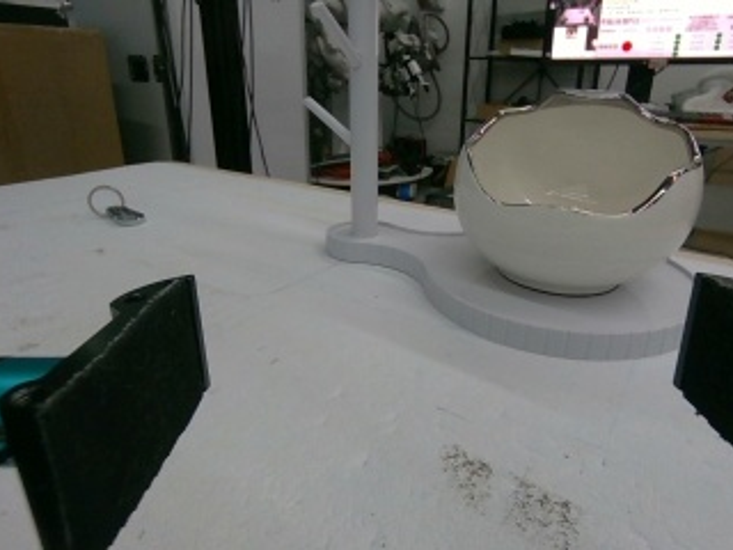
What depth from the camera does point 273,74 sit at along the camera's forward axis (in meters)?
2.434

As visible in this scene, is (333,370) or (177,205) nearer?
(333,370)

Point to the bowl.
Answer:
[576,207]

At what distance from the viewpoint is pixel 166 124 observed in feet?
7.353

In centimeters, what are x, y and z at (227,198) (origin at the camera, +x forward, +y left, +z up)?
(53.1, 14.5, 8.1)

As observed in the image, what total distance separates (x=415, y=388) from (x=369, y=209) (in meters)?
0.177

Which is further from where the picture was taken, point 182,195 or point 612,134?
point 182,195

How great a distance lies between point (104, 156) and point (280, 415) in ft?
7.131

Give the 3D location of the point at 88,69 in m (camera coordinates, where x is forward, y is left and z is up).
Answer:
(1.953, 1.073, 0.792)

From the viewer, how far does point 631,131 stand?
290mm

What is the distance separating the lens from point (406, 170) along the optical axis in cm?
320.7

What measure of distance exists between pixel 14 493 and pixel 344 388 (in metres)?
0.124

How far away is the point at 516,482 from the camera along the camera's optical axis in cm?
17.4

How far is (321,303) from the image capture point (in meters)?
0.305

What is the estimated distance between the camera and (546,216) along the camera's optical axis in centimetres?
23.9

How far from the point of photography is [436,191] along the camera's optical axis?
124.52 inches

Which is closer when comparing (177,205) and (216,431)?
(216,431)

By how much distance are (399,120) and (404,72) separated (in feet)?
1.428
